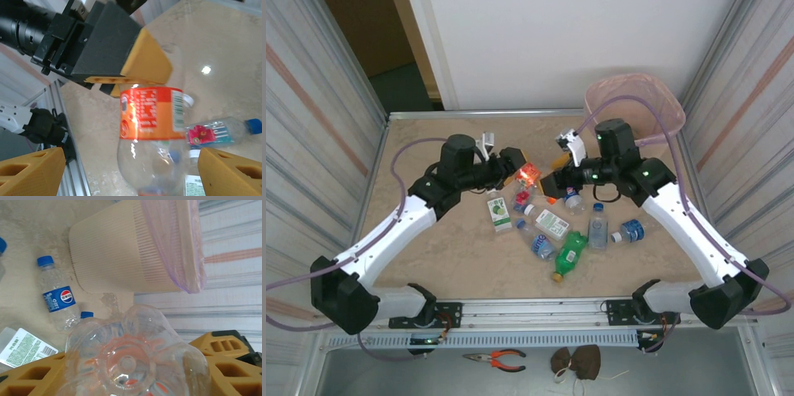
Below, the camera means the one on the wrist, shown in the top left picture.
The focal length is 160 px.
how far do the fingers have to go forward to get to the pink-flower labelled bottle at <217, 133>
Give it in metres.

Around 0.19 m forward.

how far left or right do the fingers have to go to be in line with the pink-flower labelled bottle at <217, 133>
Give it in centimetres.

17 cm to the right, roughly.

